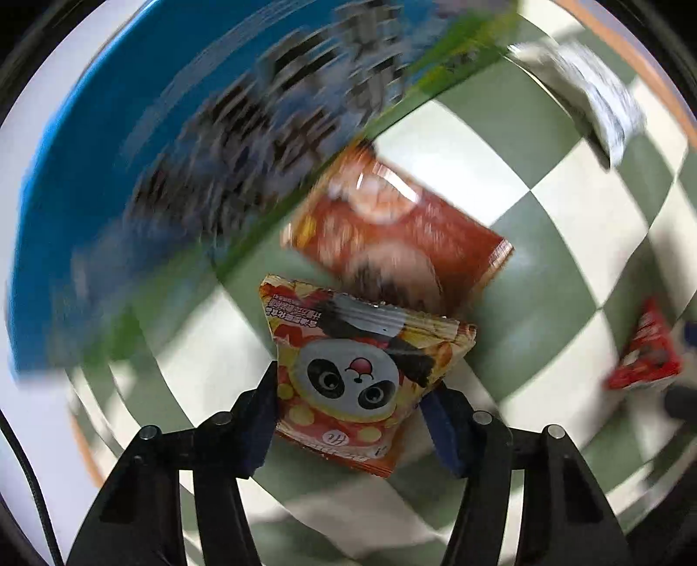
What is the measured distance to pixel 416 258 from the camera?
106 mm

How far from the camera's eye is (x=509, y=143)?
9.9 cm

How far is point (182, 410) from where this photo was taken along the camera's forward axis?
5.20 inches

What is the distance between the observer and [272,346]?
12.3 centimetres

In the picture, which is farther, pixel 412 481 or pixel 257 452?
pixel 412 481

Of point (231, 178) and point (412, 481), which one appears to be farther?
point (412, 481)

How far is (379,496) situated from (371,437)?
0.213 feet

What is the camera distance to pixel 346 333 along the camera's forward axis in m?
0.083

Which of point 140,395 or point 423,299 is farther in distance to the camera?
point 140,395

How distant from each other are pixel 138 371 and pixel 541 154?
27.4cm

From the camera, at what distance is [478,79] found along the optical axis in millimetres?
100

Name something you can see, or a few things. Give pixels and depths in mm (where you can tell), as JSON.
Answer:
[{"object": "yellow-red panda snack packet", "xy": [353, 370], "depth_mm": 85}, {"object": "blue snack box", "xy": [174, 153], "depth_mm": 55}, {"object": "orange-red snack packet", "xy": [401, 231], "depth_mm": 107}, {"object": "small red packet", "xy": [649, 353]}]

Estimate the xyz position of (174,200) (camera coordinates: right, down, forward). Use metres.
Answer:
(-0.055, -0.029, 0.069)

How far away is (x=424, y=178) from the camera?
10.8 cm

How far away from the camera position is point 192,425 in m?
0.131

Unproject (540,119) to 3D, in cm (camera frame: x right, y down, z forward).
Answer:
(10.3, -9.3, 9.3)

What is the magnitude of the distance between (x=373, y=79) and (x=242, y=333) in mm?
127

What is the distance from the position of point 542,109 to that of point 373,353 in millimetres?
156
